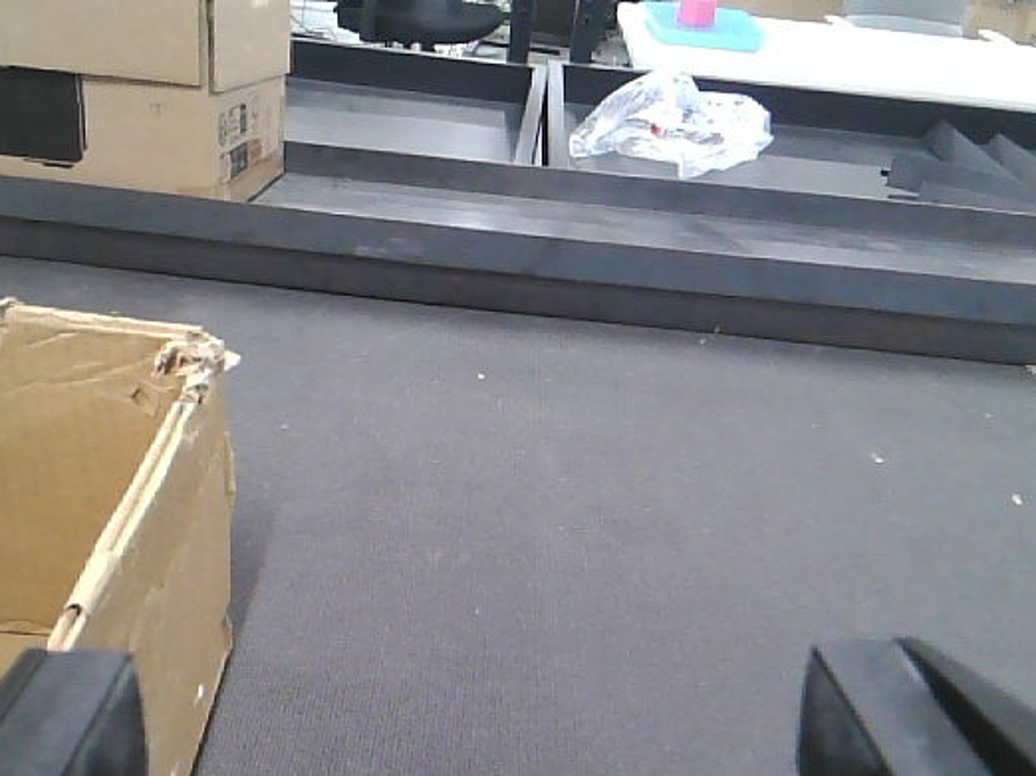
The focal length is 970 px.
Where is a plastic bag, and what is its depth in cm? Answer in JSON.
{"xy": [657, 118], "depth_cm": 158.4}
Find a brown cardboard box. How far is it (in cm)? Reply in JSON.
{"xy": [32, 485], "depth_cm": 46.2}
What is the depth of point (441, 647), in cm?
54.0
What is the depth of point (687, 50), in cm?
210.8
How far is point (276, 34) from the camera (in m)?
0.977
